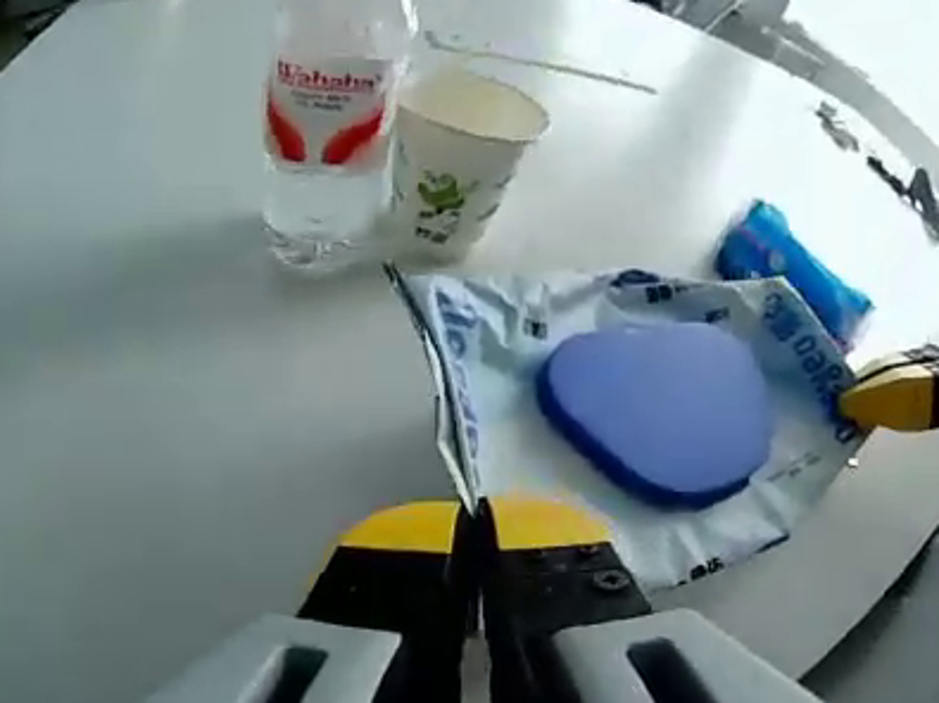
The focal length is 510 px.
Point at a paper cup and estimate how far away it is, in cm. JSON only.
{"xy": [459, 174], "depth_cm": 21.4}
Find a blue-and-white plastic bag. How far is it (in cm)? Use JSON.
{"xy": [490, 328], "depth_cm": 15.3}
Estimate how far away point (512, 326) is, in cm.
15.9
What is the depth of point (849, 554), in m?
0.185
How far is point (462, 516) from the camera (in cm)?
10.3
